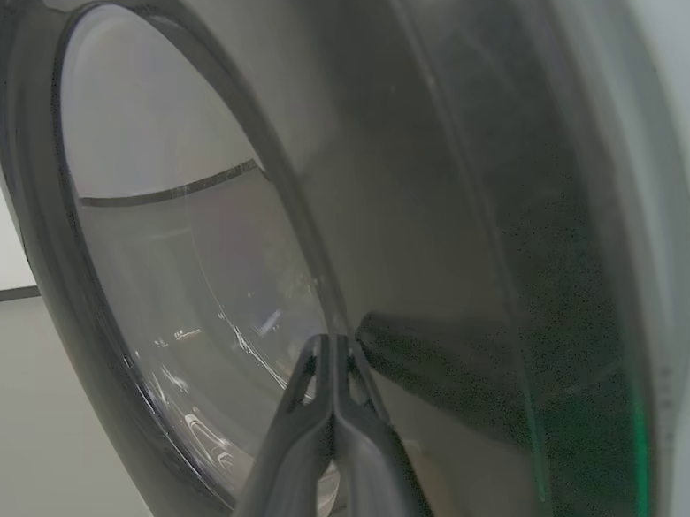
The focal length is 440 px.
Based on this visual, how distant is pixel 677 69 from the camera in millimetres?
101

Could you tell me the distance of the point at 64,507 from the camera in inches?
24.71

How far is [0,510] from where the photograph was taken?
24.66 inches

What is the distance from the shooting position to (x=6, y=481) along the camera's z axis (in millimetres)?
680

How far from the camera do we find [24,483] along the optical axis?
0.675 m

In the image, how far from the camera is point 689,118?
0.338 ft

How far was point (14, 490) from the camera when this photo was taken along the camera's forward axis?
0.662 meters
